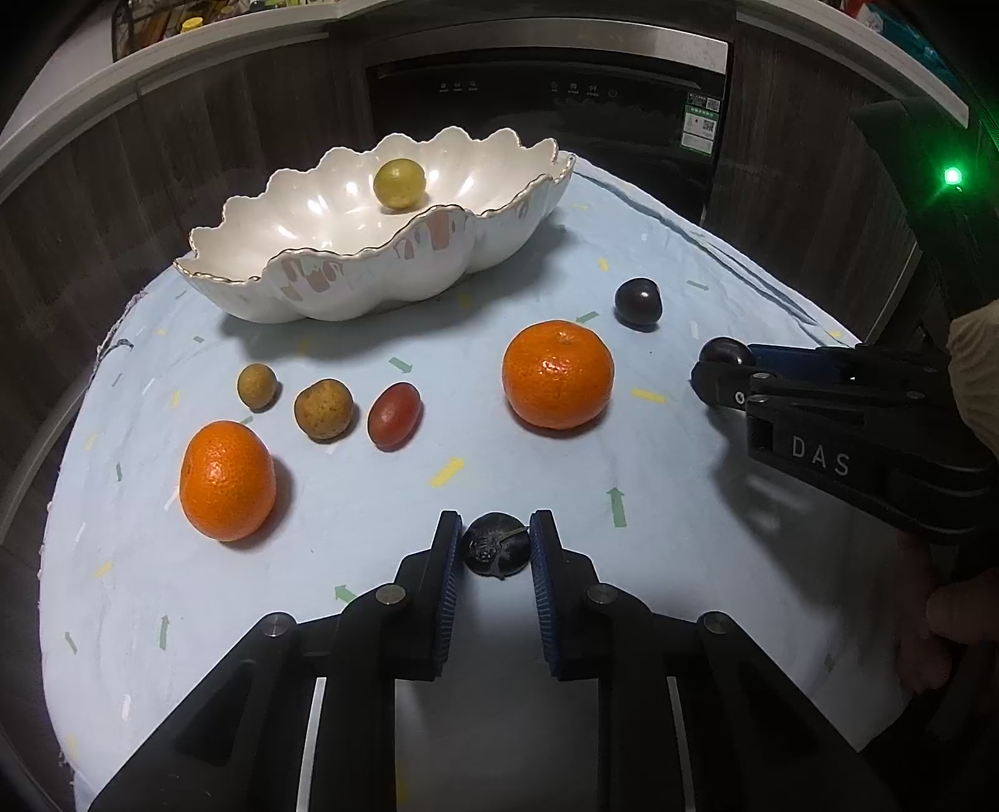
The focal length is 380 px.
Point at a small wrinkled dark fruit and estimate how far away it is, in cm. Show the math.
Position in the image: (494, 542)
Edge pixels: (489, 575), (502, 513)
Size in the image = sqrt((502 - 489)**2 + (575 - 513)**2) = 63 px
Actual size ~ 2.0 cm
Distance = focal length * actual size / size in the image = 380 * 2.0 / 63 = 12.1 cm
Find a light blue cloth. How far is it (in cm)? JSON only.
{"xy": [702, 506], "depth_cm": 12.7}
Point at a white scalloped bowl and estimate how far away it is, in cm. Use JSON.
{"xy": [491, 190], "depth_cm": 28.6}
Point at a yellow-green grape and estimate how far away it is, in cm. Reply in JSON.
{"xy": [400, 182], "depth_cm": 27.2}
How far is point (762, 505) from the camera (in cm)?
12.3
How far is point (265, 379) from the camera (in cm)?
16.9
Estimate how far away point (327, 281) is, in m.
0.149
